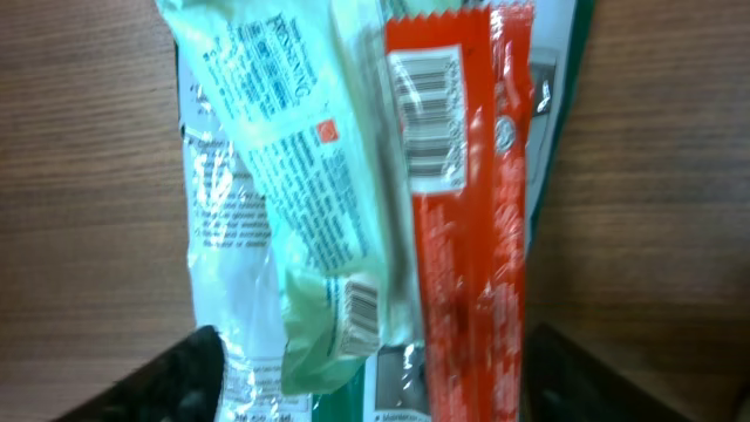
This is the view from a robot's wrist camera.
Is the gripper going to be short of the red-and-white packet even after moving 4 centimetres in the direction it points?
No

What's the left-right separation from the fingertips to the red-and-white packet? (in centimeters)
Right by 1.9 centimetres

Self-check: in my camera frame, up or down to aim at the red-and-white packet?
Up

